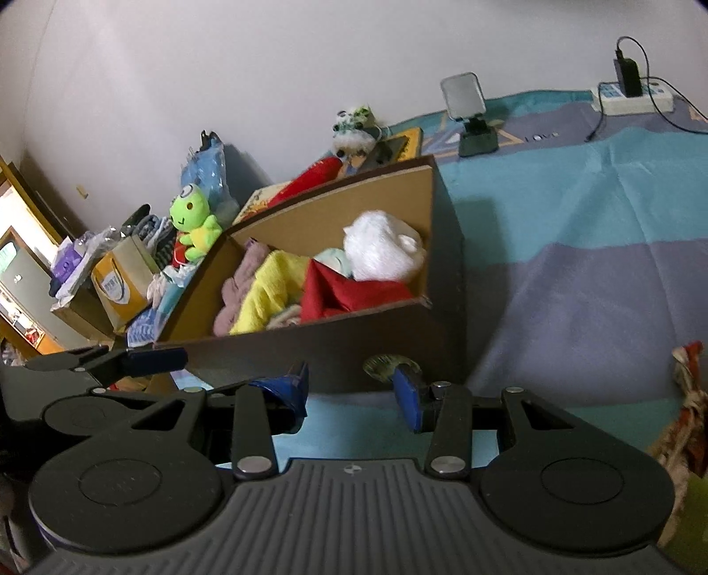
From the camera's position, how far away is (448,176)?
486 millimetres

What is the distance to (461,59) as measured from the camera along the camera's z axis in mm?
505

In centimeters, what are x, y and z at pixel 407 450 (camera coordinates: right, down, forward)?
(4.2, 13.0, 23.6)

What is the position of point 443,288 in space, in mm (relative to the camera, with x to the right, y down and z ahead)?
(64, 1, 230)

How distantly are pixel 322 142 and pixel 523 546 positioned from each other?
0.83 m

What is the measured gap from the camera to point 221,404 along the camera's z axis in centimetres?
8.5

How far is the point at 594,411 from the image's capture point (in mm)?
181

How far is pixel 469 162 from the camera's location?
485 mm

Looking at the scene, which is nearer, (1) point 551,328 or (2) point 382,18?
(1) point 551,328

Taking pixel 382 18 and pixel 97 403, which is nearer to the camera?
pixel 97 403

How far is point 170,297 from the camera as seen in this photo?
2.265 ft

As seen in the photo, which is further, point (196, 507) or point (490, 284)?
point (490, 284)

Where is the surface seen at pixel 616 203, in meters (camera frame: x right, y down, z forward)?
(0.304, -0.097, 0.284)

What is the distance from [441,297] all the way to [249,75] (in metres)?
0.74

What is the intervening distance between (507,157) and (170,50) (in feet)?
2.85

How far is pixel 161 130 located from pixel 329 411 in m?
1.02

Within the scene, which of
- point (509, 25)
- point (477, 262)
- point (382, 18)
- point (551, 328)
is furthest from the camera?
point (382, 18)

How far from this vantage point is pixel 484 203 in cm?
40.0

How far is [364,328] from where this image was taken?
214mm

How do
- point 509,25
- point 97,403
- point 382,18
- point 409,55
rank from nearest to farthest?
point 97,403
point 509,25
point 382,18
point 409,55

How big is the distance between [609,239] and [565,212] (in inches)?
2.62

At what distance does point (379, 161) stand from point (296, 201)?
0.842 feet

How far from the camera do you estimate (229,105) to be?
28.59 inches
